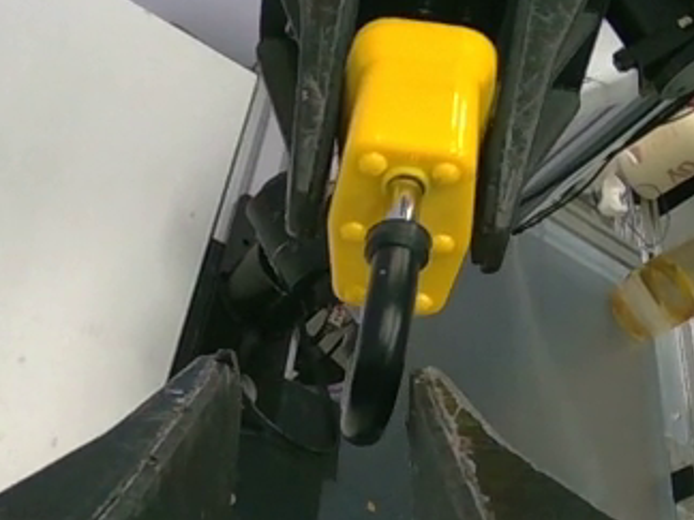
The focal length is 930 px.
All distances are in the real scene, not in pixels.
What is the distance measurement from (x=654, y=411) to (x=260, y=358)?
469 mm

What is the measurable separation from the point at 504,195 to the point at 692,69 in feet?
1.417

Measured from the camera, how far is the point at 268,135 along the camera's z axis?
826 mm

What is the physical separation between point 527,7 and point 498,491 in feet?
0.388

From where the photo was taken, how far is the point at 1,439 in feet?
1.795

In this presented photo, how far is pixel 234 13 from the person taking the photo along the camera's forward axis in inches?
34.34

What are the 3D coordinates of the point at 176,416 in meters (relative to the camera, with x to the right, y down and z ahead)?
(-0.021, 0.019, 0.115)

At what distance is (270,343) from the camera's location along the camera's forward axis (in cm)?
68.6

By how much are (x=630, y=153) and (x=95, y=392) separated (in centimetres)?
82.4

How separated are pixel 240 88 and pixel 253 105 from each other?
0.067 feet

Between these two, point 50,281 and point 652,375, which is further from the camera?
point 652,375

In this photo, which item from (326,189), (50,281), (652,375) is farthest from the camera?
(652,375)

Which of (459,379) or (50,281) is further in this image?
(459,379)

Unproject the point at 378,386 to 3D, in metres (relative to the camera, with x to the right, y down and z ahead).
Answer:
(0.005, 0.019, 0.139)

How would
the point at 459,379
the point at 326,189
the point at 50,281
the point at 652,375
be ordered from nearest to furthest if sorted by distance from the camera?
the point at 326,189 → the point at 50,281 → the point at 459,379 → the point at 652,375

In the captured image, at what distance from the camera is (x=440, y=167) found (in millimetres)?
157

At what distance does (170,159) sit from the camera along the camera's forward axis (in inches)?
29.34

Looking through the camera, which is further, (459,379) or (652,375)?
(652,375)

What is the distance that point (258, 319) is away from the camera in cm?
67.4

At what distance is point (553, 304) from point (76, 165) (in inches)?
19.47

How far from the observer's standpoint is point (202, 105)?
2.631ft

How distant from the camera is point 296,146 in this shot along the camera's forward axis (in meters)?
0.181

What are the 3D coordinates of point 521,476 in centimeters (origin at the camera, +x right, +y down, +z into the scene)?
(1.8, 2.3, 9.6)
